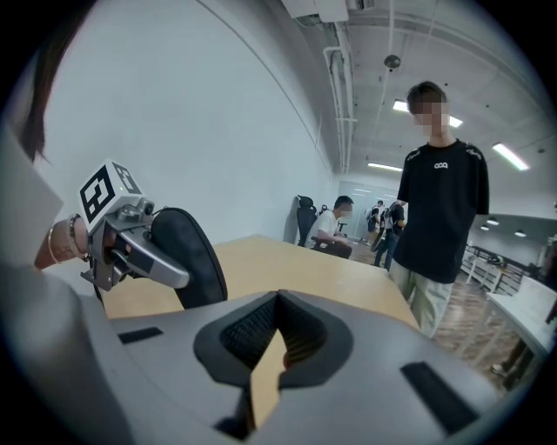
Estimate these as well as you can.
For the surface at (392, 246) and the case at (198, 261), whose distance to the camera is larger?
I think the surface at (392, 246).
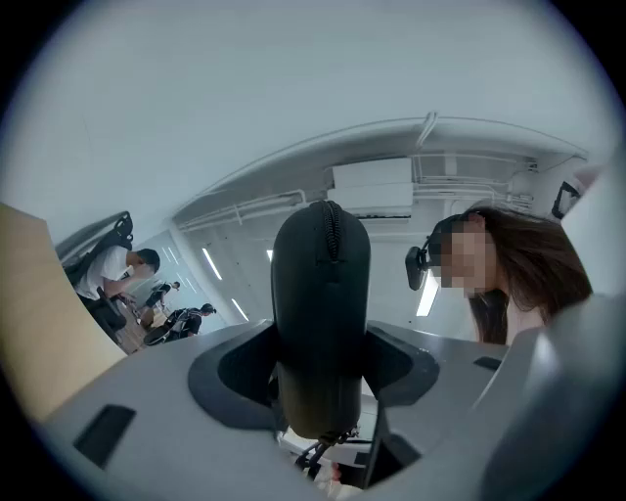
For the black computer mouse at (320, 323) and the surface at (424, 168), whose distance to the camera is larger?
I think the surface at (424, 168).
